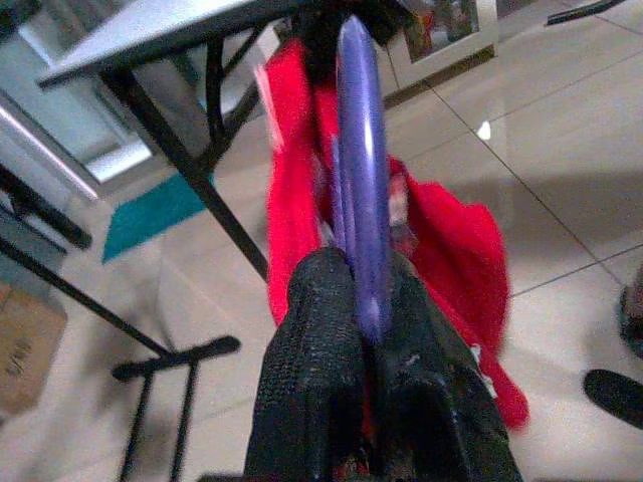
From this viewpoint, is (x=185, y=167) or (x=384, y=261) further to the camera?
(x=185, y=167)

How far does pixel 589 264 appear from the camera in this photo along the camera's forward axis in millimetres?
801

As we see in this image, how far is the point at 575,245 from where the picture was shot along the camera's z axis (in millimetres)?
838

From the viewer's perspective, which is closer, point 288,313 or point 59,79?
point 288,313

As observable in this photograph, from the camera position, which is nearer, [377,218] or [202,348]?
[377,218]

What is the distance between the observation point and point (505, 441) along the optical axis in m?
0.06

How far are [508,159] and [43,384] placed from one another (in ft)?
4.68

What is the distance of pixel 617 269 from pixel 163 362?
1009mm

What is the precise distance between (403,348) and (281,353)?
18mm

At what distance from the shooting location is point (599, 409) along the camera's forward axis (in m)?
0.65

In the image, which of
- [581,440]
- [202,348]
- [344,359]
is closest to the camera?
[344,359]

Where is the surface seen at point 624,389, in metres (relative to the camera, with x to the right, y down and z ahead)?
(0.473, 0.234, 0.648)

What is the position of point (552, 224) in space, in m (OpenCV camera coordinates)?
(0.488, -0.037, 0.881)

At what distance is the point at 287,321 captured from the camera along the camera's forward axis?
0.223ft

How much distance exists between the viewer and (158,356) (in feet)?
3.44

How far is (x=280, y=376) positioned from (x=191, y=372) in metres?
1.01

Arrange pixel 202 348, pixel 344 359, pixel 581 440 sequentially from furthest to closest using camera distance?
pixel 202 348, pixel 581 440, pixel 344 359

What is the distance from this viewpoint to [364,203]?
61 mm

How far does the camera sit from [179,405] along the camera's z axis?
0.94 meters

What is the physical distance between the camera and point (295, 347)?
62 millimetres

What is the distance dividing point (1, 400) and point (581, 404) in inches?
53.35

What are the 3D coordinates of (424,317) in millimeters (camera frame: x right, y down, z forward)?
(16, 12, 66)

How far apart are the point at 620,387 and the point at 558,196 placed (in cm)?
43.2
